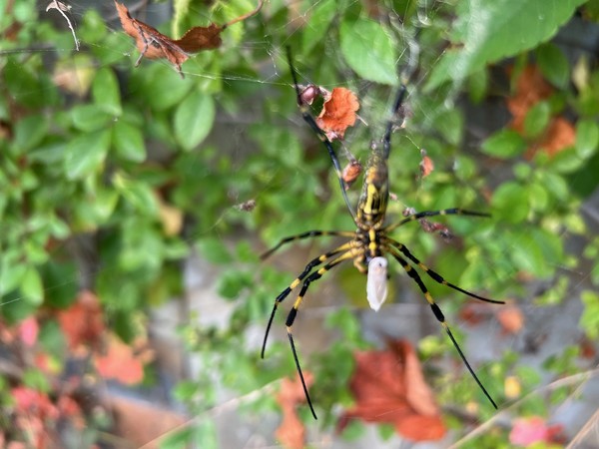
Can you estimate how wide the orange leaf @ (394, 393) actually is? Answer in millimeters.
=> About 42 millimeters, judging by the image.
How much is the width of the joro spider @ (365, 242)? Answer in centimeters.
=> Just about 5.9 centimeters.
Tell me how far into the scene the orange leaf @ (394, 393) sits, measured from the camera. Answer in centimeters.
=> About 31.7 centimeters.
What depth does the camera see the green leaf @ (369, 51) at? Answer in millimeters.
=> The camera is 226 millimeters from the green leaf @ (369, 51).
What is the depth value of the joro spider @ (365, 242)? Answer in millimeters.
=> Somewhere near 236 millimeters.
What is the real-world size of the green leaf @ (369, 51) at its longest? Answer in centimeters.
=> Roughly 2.0 centimeters.
